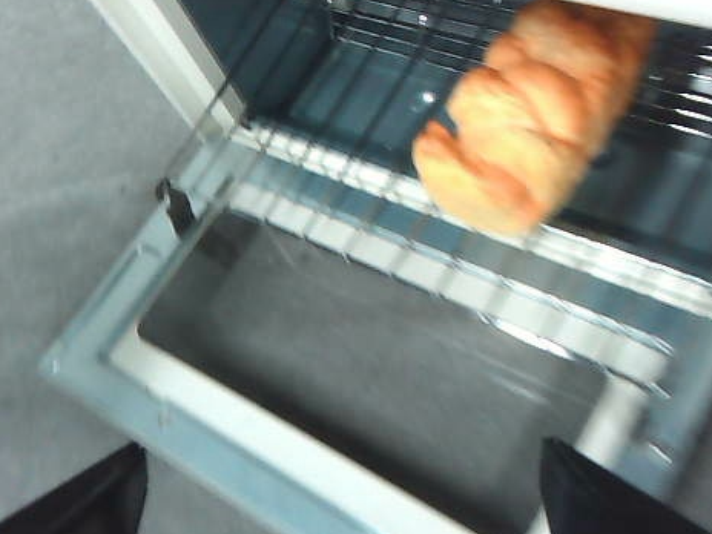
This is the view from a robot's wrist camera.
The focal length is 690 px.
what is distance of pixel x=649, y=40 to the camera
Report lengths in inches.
About 10.6 inches
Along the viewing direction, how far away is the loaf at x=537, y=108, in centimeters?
About 24.9 centimeters
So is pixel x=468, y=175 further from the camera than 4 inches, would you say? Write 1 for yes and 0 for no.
1
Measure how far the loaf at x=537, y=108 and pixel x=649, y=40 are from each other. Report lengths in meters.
About 0.059 meters
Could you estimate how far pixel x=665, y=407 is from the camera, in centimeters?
About 28.0 centimeters
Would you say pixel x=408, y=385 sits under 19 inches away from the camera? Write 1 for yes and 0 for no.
1
